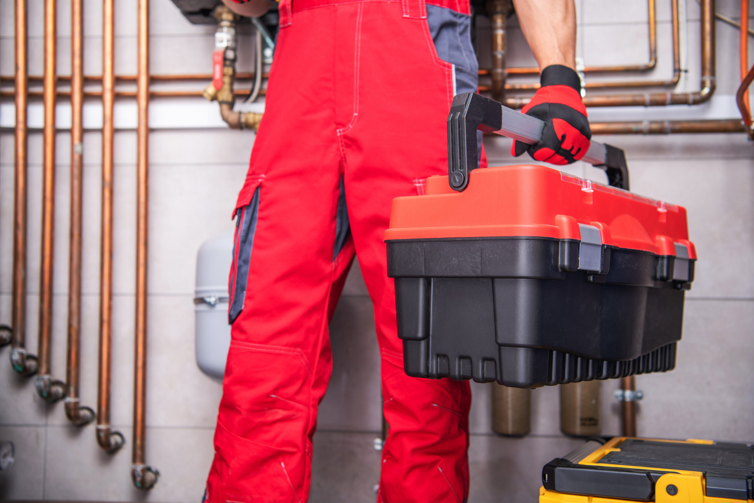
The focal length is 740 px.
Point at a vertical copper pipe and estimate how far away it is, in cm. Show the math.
Position in the image: (629, 406)
Edges: (628, 376), (629, 436)
Span in the image = √((629 - 628)² + (436 - 376)²) = 60 px
Physical span ≈ 13.4 cm
Distance from the camera = focal length · physical span / span in the image = 740 · 13.4 / 60 = 165.3 cm
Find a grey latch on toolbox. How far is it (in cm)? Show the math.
Position in the image: (590, 248)
Edges: (589, 225), (591, 270)
Span in the image = √((591 - 589)² + (270 - 225)²) = 45 px
Physical span ≈ 5.5 cm
Distance from the camera = focal length · physical span / span in the image = 740 · 5.5 / 45 = 90.4 cm
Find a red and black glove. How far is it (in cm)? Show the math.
Position in the image: (558, 118)
Edges: (555, 163), (561, 65)
Span in the image = √((561 - 555)² + (163 - 65)²) = 98 px
Physical span ≈ 14.4 cm
Distance from the camera = focal length · physical span / span in the image = 740 · 14.4 / 98 = 108.7 cm
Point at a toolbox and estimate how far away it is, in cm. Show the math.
Position in the image: (534, 267)
Edges: (387, 233), (683, 303)
Span in the image = √((683 - 387)² + (303 - 233)²) = 304 px
Physical span ≈ 37.5 cm
Distance from the camera = focal length · physical span / span in the image = 740 · 37.5 / 304 = 91.3 cm
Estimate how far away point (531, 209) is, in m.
0.85
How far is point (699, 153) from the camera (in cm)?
170.9
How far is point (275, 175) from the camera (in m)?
1.22
